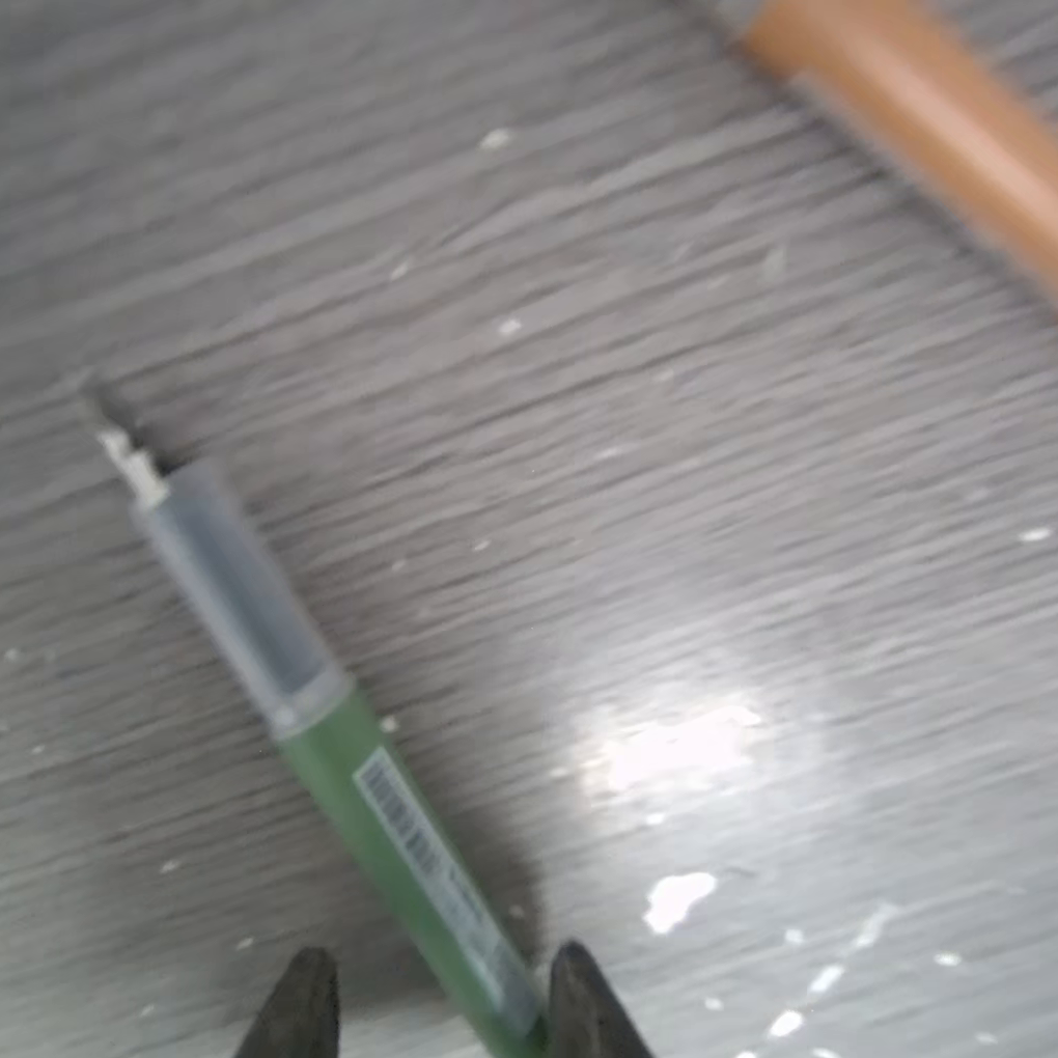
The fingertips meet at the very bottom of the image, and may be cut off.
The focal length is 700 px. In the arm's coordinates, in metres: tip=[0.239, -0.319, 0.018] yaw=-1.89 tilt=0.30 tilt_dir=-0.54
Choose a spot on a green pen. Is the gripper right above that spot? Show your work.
Green pen: pixel (384, 796)
Spot straight below the gripper: (428, 992)
Gap right in the picture: about -0.006 m
Gap up in the picture: about 0.028 m
Picture right, in the arm's axes = (cos(yaw), sin(yaw)) = (cos(-1.89), sin(-1.89)) = (-0.314, -0.949)
Picture up, in the arm's axes = (-sin(yaw), cos(yaw)) = (0.949, -0.314)
Move = gap right * picture right + gap up * picture up = -0.006 * (-0.314, -0.949) + 0.028 * (0.949, -0.314) = (0.028, -0.003) m
Goal = tip + move = (0.239, -0.319) + (0.028, -0.003) = (0.267, -0.322) m
Length of the move = sqrt(0.028^2 + (-0.003)^2) = 0.028 m
Lined up (within 0.02 m)? 0.028 >= 0.02, so no
